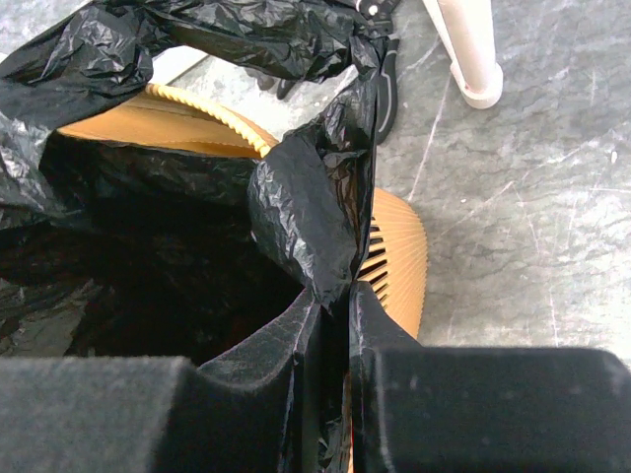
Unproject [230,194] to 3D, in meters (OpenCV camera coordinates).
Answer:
(-0.033, -0.016, 0.170)

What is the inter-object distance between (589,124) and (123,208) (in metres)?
0.360

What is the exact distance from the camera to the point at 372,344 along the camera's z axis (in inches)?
3.34

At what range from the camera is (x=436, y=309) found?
0.404 m

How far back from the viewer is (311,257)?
0.379 ft

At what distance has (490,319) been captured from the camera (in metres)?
0.384

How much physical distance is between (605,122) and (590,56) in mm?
58

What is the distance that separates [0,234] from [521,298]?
1.211 feet

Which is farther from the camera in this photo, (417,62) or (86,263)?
(417,62)

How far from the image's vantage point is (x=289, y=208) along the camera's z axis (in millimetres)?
118

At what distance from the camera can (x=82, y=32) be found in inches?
5.31

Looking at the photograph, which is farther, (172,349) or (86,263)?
(172,349)

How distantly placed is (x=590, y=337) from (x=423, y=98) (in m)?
0.264

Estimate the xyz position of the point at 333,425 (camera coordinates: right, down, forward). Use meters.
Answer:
(0.005, 0.050, 0.113)

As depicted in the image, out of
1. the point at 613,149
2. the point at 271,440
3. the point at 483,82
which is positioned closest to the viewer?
the point at 271,440

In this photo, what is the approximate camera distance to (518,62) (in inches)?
14.26

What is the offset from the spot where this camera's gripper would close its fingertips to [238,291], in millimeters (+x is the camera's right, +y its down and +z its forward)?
(-49, 10, 78)

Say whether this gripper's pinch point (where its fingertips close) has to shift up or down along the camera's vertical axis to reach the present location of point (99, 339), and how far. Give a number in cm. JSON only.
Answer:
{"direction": "down", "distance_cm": 3.0}

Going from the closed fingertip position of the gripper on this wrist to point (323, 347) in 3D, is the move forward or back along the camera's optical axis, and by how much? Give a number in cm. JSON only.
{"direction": "back", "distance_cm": 3.3}

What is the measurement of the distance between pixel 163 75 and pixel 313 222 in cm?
44.9

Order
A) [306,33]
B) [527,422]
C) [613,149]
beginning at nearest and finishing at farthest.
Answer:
1. [527,422]
2. [306,33]
3. [613,149]

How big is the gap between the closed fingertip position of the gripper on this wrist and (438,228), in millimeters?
274

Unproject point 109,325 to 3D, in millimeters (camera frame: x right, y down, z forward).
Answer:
(-97, 43, 214)

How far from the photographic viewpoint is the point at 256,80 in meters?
0.468

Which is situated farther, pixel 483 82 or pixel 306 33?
pixel 483 82

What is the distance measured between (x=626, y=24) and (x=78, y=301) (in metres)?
0.435

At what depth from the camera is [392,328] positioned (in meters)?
0.095
